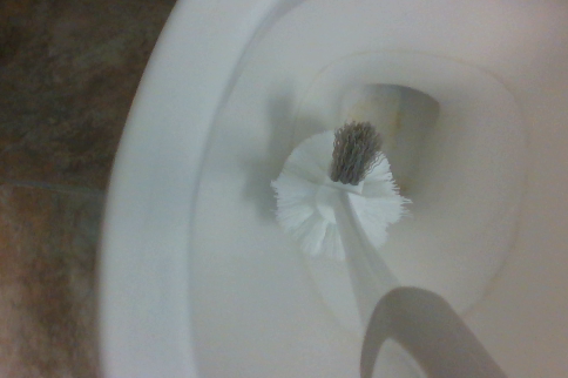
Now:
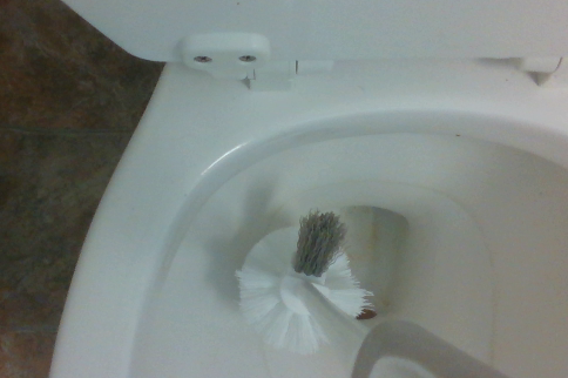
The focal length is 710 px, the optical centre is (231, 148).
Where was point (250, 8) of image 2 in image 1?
out of view
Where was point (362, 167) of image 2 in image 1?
[413, 31]
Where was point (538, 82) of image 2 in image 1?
out of view
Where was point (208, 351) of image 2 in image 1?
[245, 184]
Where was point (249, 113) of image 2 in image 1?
out of view
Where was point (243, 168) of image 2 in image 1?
out of view
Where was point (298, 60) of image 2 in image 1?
out of view
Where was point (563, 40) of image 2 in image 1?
out of view
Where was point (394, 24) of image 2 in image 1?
out of view
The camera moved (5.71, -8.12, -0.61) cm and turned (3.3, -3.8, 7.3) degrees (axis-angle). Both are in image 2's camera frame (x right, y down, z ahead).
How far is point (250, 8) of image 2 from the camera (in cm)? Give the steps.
Match in image 1: out of view, so can't triangulate
Estimated depth ≈ 27.6 cm
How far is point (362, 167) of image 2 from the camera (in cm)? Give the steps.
Match in image 1: (413, 31)
Lens distortion: small
Corrected for the turn = (413, 31) rotated by (-3.3, 3.8, -7.3) degrees = (448, 45)
Shift in y = 45 − 167 = -122 px
Pixels from centre = 45 − 148 = -103 px
Depth = (focal length × move down − pixels from centre × move ahead) / shift = (710 × (-8.12) − (-103) × (-0.61)) / (-122) = (-5765.2 − 62.83) / (-122) = -5828.03 / (-122) = 47.8 cm
